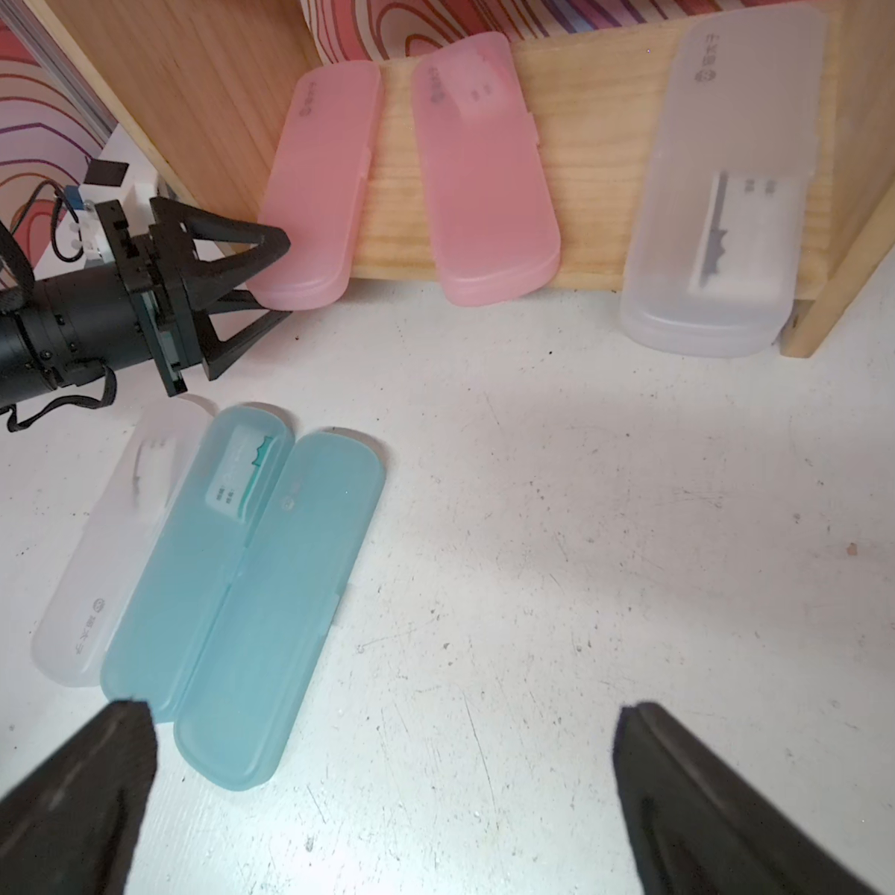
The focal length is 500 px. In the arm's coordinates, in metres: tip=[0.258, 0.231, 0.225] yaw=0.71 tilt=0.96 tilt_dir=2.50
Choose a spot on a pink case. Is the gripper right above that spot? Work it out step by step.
Pink case: at (314, 197)
Going straight down, the gripper lands at: (509, 720)
Error right in the picture: about -0.103 m
Error up in the picture: about 0.322 m
Picture right, in the arm's axes = (cos(yaw), sin(yaw)) = (cos(0.71), sin(0.71)) = (0.758, 0.652)
Picture up, in the arm's axes = (-sin(yaw), cos(yaw)) = (-0.652, 0.758)
Move = error right * picture right + error up * picture up = -0.103 * (0.758, 0.652) + 0.322 * (-0.652, 0.758) = (-0.288, 0.177) m
Target = tip + move = (0.258, 0.231) + (-0.288, 0.177) = (-0.030, 0.408) m
Length of the move = sqrt((-0.288)^2 + 0.177^2) = 0.338 m
Lined up (within 0.02 m)? 0.338 >= 0.02, so no
